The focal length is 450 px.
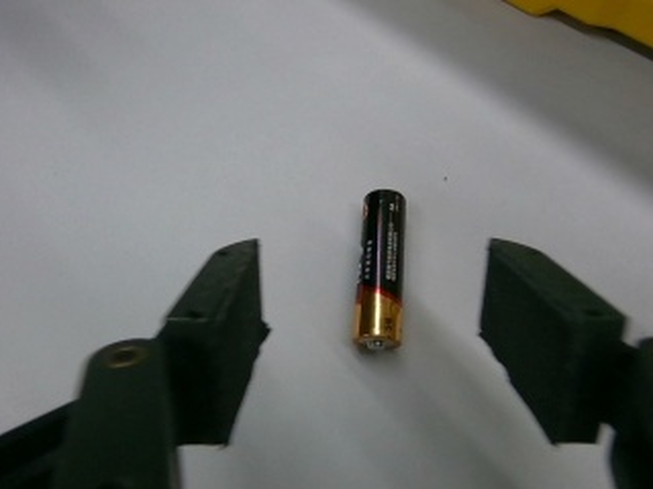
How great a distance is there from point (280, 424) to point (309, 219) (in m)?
0.07

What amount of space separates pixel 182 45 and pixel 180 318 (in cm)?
17.5

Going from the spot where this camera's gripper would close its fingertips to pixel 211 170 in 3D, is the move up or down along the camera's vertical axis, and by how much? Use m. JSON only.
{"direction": "up", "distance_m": 0.034}

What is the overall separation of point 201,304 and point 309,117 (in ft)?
0.40

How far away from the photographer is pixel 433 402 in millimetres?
121

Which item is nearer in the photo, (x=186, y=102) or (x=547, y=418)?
(x=547, y=418)

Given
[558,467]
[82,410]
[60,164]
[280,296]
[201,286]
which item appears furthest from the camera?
[60,164]

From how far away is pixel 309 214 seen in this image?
15.3 cm

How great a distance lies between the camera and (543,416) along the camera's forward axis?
75 mm

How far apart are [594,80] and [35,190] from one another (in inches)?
8.68

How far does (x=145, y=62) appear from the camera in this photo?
199 millimetres

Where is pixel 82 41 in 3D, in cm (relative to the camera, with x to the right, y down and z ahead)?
(-11.5, -9.6, 21.0)

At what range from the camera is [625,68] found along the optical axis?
17.3 centimetres

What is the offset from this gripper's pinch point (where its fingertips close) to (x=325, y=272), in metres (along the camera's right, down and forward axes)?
(-0.012, 0.002, 0.030)

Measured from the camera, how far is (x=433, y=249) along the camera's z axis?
5.62 inches

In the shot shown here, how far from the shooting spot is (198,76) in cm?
19.1

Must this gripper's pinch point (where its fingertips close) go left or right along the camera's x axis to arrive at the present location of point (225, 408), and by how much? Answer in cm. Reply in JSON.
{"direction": "left", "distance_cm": 2.7}

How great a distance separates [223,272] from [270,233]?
6.9 cm

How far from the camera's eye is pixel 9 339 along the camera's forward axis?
141 millimetres

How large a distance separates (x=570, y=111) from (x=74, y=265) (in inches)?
7.39

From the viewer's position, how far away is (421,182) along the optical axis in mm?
155

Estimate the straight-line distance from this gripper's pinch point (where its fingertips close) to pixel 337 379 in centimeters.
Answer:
3.6

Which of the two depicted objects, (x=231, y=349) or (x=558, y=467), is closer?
(x=231, y=349)

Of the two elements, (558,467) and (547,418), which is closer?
(547,418)

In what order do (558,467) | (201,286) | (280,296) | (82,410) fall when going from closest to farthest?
(82,410), (201,286), (558,467), (280,296)

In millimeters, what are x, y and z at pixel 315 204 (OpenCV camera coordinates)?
(-4, -14, 155)

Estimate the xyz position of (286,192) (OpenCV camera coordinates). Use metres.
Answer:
(-0.014, -0.019, 0.158)
